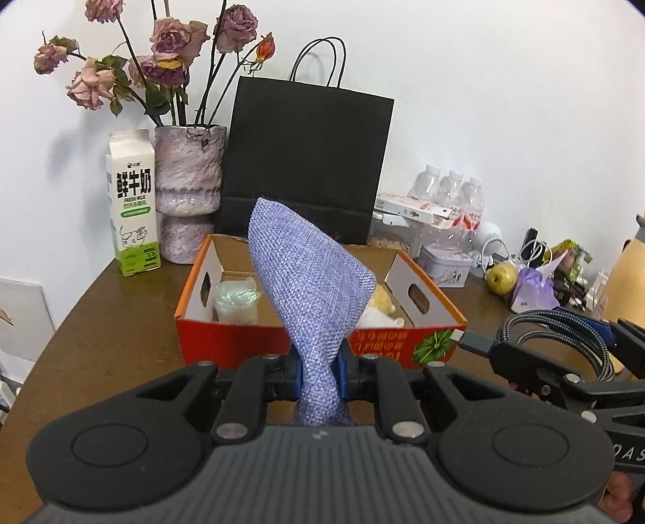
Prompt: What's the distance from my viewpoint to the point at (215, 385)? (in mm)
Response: 88 mm

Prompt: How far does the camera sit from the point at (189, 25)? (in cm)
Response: 25.6 cm

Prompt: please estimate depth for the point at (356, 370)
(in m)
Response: 0.103 m

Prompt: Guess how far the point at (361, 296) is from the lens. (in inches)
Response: 5.9 in

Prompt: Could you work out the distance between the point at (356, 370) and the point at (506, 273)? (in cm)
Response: 58.4 cm

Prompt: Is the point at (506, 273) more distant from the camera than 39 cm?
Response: Yes

